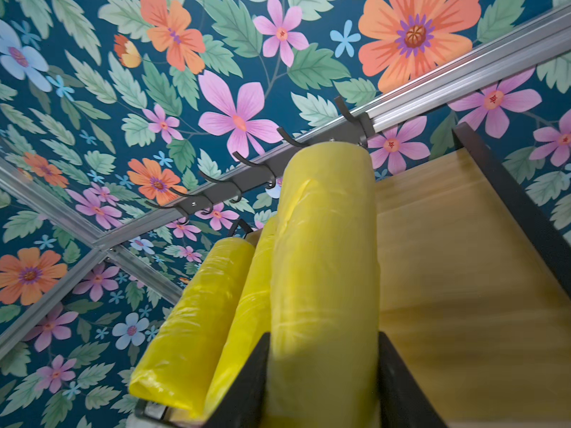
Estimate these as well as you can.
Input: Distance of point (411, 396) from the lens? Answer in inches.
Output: Somewhere near 2.5 in.
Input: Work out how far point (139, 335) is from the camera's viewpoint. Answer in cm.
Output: It's roughly 77.5 cm from the lens.
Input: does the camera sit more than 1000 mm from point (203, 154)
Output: no
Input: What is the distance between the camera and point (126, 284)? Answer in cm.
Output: Point (126, 284) sits about 77.6 cm away.
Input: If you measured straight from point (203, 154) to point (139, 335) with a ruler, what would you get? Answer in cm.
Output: ~61.8 cm
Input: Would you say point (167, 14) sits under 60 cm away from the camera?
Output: yes
